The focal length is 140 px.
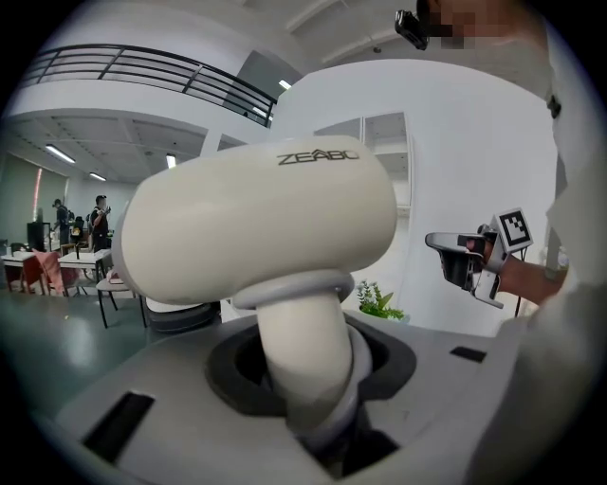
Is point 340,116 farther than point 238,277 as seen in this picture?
Yes

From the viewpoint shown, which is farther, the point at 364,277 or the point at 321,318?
the point at 364,277

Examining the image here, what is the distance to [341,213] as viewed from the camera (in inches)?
2.46

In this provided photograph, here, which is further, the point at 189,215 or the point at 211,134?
the point at 211,134

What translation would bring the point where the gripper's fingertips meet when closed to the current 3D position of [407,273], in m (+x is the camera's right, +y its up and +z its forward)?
(0.647, -0.156, 0.687)

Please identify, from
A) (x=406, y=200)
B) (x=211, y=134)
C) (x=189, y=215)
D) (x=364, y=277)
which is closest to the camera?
(x=189, y=215)

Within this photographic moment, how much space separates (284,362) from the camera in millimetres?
61

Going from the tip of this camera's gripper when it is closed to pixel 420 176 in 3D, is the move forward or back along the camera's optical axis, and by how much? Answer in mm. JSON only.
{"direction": "forward", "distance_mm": 644}

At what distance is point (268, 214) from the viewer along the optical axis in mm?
58

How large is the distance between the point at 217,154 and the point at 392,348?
13.4cm

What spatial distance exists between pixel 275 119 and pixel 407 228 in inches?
104.74

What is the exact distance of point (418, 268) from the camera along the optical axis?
0.752 meters

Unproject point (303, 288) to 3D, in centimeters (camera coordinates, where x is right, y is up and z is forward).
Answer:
(-0.1, -2.2, 6.5)

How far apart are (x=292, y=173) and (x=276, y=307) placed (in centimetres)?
6.5

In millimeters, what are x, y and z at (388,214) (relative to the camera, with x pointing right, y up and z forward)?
(43, 14, 68)

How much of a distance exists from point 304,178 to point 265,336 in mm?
85

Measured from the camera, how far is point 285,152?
6.6 cm

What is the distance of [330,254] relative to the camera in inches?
2.67

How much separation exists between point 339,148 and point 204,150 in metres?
2.306

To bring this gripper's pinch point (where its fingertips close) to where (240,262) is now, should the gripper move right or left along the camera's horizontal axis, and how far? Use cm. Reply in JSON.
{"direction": "left", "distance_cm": 3.7}

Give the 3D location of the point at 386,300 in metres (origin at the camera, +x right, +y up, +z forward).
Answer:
(0.271, -0.202, 0.423)

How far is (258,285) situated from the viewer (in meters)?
0.066

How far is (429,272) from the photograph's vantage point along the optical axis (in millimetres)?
706

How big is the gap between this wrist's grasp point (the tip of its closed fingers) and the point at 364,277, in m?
0.993

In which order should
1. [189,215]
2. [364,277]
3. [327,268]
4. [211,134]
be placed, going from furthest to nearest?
[211,134] → [364,277] → [327,268] → [189,215]

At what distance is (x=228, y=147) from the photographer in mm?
2152

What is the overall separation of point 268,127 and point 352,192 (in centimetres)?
305.9
